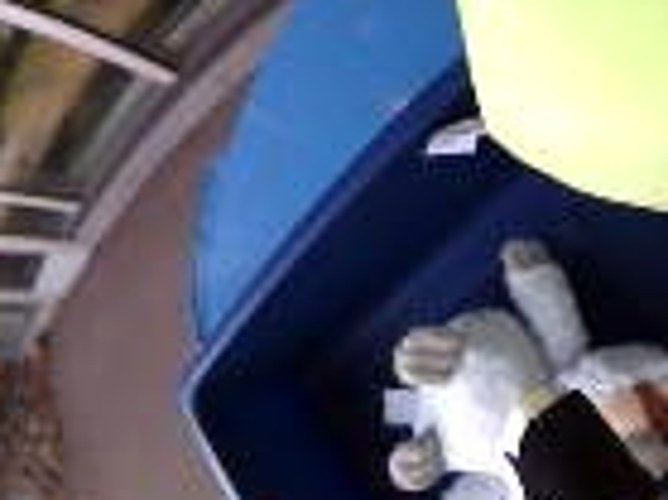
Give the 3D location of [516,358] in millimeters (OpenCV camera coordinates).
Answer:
(70, 43, 128)

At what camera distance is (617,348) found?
4.52 inches

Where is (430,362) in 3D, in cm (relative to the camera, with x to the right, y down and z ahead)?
(3.6, 4.3, 13.3)

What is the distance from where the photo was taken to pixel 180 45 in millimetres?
1510

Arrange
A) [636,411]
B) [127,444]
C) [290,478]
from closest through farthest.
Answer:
[636,411] < [290,478] < [127,444]

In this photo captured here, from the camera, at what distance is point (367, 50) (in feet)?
0.880

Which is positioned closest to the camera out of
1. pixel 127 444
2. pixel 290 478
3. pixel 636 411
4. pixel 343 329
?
pixel 636 411

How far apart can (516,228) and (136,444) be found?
2440mm

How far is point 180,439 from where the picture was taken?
1621 millimetres

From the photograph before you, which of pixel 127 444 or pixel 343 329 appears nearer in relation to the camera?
pixel 343 329

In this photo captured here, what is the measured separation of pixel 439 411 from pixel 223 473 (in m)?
0.127

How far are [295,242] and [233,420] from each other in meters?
0.123

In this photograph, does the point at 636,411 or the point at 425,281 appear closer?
the point at 636,411

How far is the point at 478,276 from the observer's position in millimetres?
193

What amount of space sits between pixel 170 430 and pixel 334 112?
1.888 metres

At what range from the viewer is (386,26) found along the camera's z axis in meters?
0.261

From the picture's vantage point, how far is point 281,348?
0.706ft

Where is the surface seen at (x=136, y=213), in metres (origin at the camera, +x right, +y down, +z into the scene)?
(-1.090, -0.209, 1.983)

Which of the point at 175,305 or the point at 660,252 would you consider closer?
the point at 660,252

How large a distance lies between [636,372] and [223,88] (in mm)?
1769

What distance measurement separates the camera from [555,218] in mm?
170

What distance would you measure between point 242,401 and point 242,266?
13.0 centimetres

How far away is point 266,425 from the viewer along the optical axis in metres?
0.218
